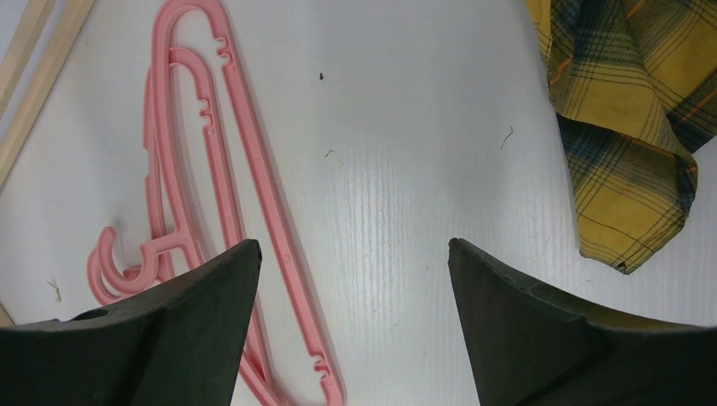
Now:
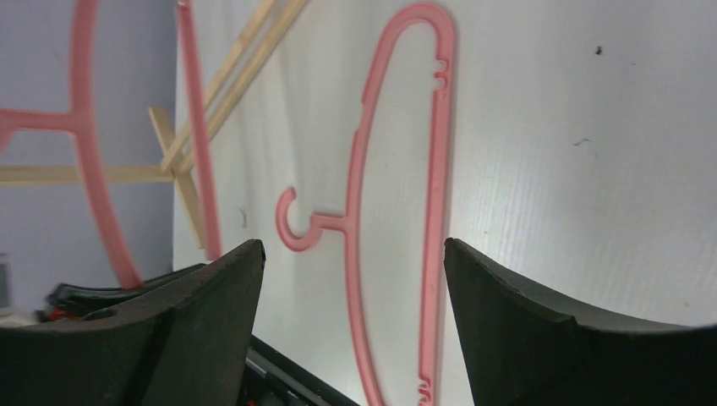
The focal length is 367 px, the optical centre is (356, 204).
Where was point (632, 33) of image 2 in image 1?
[339, 60]
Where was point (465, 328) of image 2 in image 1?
on the gripper
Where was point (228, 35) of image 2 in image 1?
out of view
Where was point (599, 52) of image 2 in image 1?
[321, 77]
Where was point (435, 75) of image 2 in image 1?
[202, 113]
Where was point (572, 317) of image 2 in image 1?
on the gripper
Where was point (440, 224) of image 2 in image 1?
hidden
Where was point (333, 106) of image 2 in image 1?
[121, 155]
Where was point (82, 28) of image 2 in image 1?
out of view
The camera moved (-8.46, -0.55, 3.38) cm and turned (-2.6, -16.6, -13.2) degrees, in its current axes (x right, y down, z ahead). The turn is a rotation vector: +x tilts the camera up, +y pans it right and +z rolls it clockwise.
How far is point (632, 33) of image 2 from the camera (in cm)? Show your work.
Same point in image 1: (339, 60)
Lens distortion: small
Without the rotation = (339, 60) rotated by (2.6, 16.6, 13.2) degrees = (485, 46)
Shift in x = 485 - 632 = -147 px
Pixels from centre = 485 - 356 = 129 px
Depth = (focal length * move right - pixels from centre * move ahead) / shift = (367 * (-8.46) - 129 * 3.38) / (-147) = (-3104.82 - 436.02) / (-147) = -3540.84 / (-147) = 24.1 cm
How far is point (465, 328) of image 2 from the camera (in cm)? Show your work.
Same point in image 1: it moves with the camera, so can't triangulate
Depth by eye ≈ 12.2 cm
